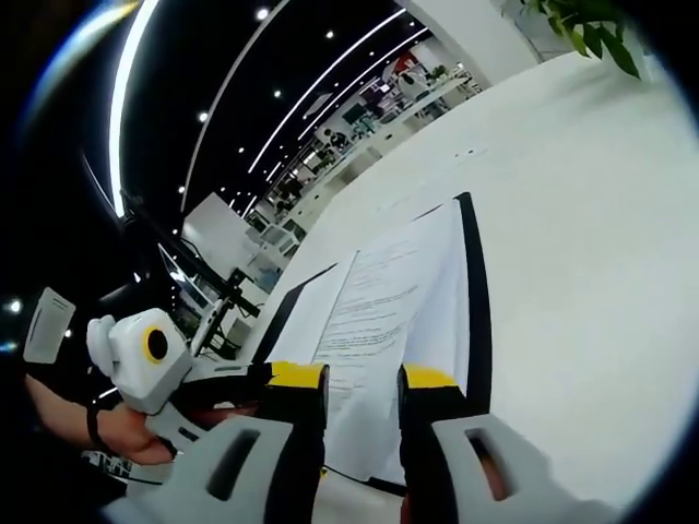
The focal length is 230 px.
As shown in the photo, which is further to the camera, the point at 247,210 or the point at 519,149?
the point at 247,210

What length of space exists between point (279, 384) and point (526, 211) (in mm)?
236

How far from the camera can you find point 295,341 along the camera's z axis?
0.345m

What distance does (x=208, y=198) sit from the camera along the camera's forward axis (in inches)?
164.29

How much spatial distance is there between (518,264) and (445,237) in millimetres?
97

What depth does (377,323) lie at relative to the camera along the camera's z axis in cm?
22.3

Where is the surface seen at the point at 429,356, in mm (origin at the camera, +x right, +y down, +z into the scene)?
(51, 63, 150)

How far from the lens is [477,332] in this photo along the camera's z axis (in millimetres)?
144

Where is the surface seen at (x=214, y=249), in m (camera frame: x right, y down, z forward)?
(-2.806, -0.359, 3.898)

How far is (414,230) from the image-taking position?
0.295 m

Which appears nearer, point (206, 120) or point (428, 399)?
point (428, 399)

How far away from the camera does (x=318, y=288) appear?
42.5 centimetres

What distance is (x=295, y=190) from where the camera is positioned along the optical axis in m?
4.989

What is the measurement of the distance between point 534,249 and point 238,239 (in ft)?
15.827

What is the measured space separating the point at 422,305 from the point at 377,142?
7.548ft

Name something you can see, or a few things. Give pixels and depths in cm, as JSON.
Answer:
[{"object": "page", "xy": [382, 296], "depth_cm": 24.8}]

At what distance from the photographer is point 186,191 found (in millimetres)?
3166

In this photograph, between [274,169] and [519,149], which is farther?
[274,169]
